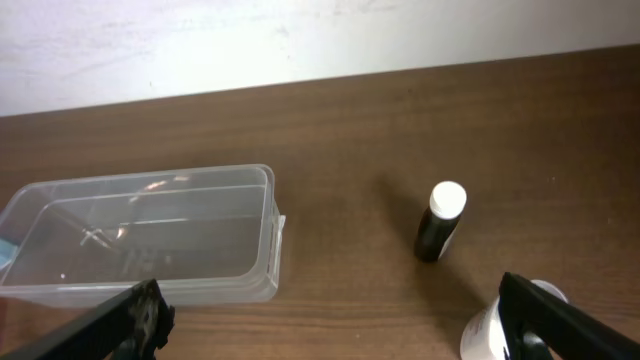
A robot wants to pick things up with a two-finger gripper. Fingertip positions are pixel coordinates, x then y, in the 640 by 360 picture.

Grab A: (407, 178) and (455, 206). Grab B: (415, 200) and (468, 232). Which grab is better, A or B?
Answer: B

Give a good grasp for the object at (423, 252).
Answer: [[416, 206], [470, 224]]

